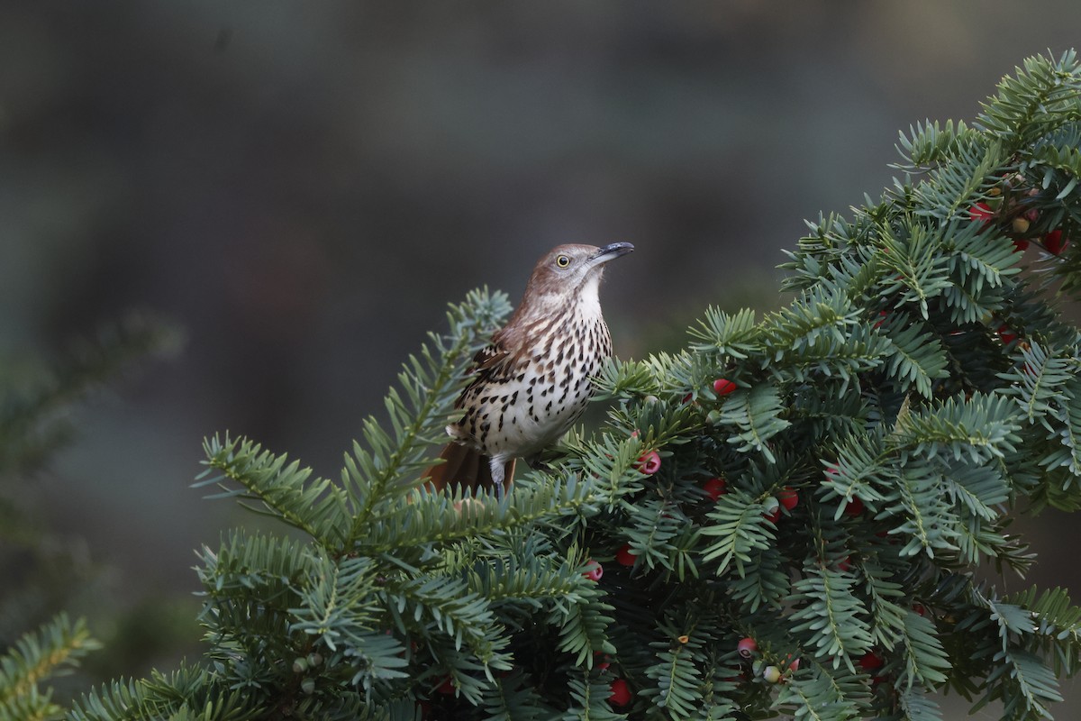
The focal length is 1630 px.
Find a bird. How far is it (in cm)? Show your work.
Position in the image: (531, 372)
Endpoints: (465, 487), (607, 244)
Size in pixels = √((607 - 465)² + (487 - 244)²) = 281 px
Actual size ≈ 14.5 cm
Depth = focal length × actual size / size in pixels = 1630 × 14.5 / 281 = 84.1 cm
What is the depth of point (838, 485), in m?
0.573
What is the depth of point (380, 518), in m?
0.548
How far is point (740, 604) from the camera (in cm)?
60.0
